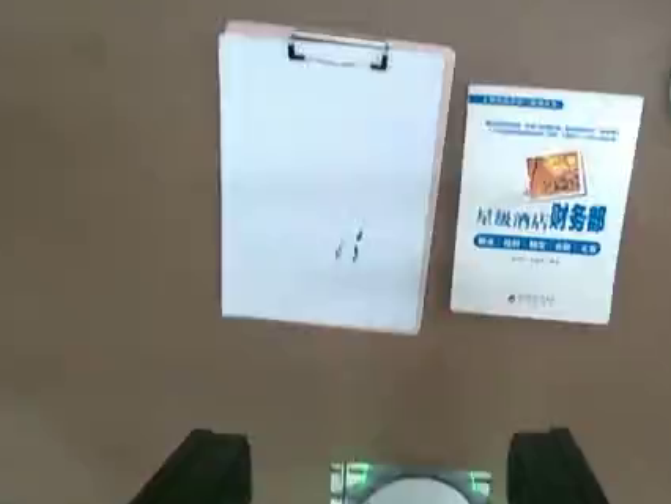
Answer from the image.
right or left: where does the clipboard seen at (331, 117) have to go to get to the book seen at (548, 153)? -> Right
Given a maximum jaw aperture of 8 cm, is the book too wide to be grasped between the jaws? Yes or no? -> Yes
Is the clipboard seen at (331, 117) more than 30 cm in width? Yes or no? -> No
